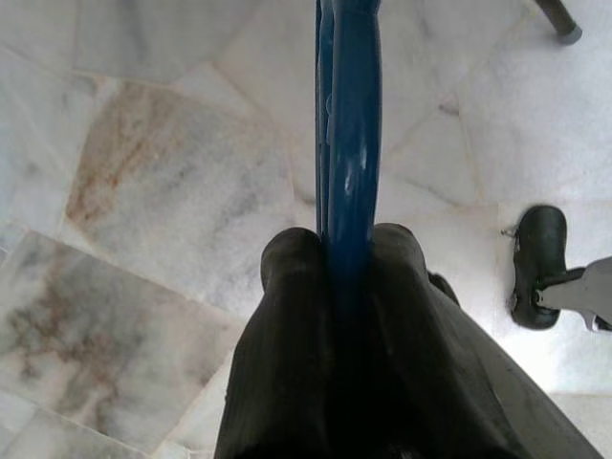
Q1. I'm trying to figure out if the surface at (597, 257) or the surface at (180, 429) is closer to the camera. Which?
A1. The surface at (597, 257) is closer to the camera.

Q2. Does the surface at (592, 23) fall at a range of less than 30 cm from the camera? Write 1 for yes and 0 for no.
A2. 0

Q3. Estimate the real-world distance between the surface at (180, 429) and the surface at (206, 283).
A3. Close to 27.9 cm.

Q4. Any idea how far the surface at (149, 306) is from the surface at (597, 257)?
A4. The distance is about 73.5 cm.

Q5. Estimate the distance between the camera and the surface at (280, 152).
A5. I'd estimate 60.9 cm.

